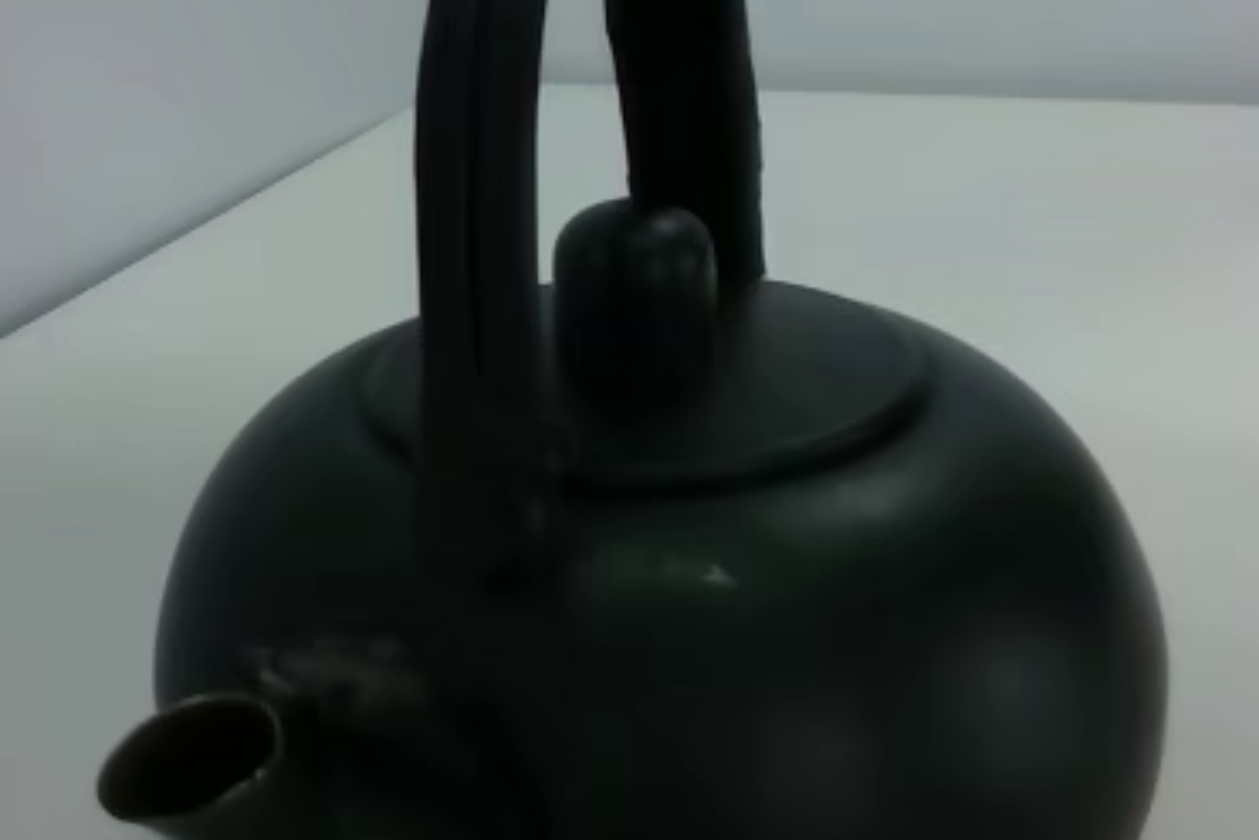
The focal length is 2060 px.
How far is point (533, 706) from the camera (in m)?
0.23
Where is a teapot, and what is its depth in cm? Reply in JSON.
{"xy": [658, 723], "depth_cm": 22.7}
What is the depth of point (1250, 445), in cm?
44.1
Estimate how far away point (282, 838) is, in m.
0.20
